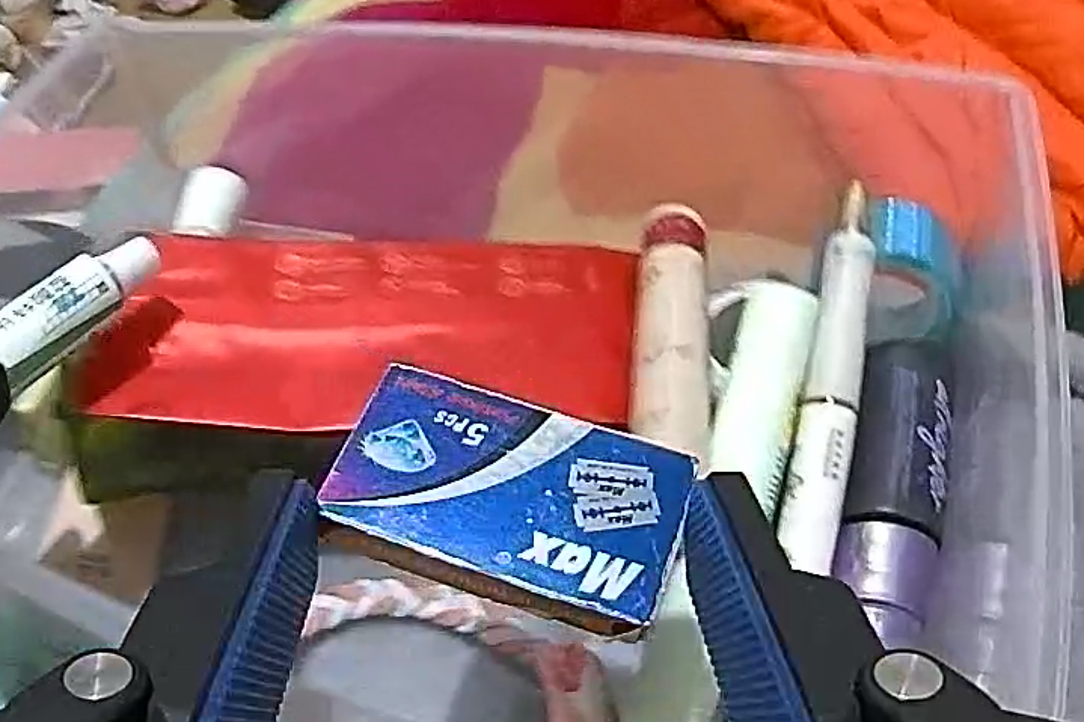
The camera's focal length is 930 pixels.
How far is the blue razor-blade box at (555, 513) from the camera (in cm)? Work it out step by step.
Actual span ≈ 4.7 cm
Edge pixels: (343, 445), (674, 552)
Apparent span = √((674 - 343)² + (552 - 445)²) = 348 px
Distance from the camera = focal length · actual span / apparent span = 930 · 4.7 / 348 = 12.6 cm
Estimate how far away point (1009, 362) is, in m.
0.146
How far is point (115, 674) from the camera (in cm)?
7.6
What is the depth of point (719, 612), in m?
0.097
